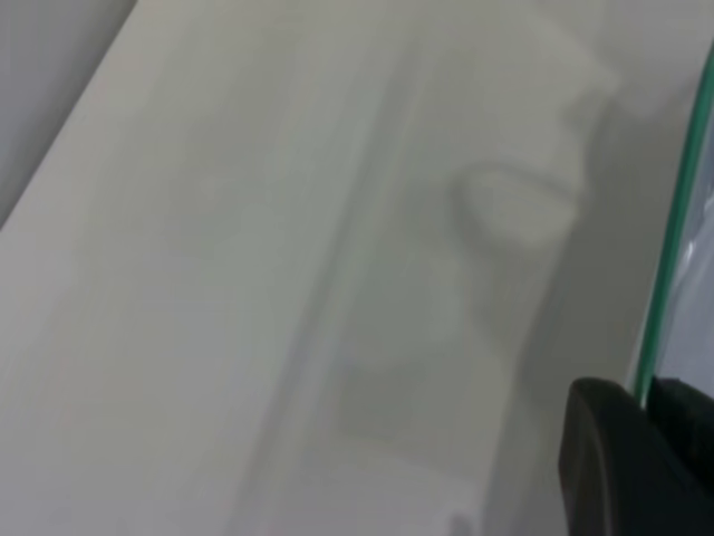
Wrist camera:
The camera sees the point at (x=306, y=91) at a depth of 346 mm.
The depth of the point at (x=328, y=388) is 266 mm.
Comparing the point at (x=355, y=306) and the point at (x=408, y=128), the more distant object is the point at (x=408, y=128).
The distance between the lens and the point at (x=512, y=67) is 345 mm.
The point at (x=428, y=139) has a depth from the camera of 327 mm.
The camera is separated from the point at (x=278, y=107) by 341 mm.
